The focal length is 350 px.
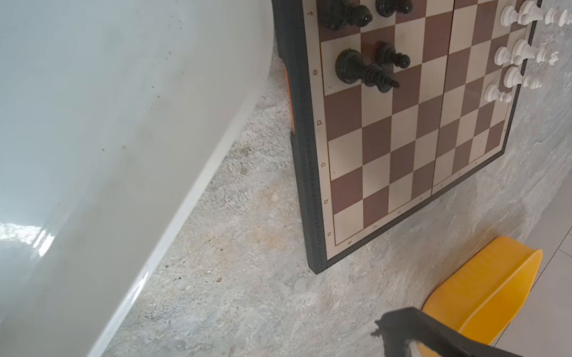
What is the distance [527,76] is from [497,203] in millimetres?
187

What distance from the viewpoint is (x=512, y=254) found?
48.4 cm

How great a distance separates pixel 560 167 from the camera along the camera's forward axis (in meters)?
0.584

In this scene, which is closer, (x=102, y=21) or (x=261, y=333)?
(x=102, y=21)

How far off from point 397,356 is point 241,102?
0.378 ft

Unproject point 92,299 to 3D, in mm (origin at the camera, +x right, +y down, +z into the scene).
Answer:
(-83, 51, 174)

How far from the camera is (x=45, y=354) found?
0.182 metres

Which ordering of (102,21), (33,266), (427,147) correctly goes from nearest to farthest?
(102,21), (33,266), (427,147)

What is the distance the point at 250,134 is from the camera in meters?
0.236

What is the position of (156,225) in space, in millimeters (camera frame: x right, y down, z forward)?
(-52, 19, 161)

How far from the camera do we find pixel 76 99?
0.183 m

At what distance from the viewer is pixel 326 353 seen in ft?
1.292

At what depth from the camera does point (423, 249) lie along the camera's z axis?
418mm

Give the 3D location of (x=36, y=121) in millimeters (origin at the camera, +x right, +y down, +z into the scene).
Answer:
(-106, -23, 179)

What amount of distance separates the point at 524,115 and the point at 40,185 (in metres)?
0.496

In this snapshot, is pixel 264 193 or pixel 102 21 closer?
pixel 102 21

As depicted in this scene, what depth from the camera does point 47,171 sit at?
19.0 centimetres

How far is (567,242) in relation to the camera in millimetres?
634

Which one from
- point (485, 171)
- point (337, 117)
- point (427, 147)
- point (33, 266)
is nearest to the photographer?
point (33, 266)

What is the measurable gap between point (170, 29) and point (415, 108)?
188 millimetres

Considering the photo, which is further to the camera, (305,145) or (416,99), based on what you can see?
(416,99)

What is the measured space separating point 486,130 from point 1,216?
0.396 meters

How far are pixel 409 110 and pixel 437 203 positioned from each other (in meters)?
0.161
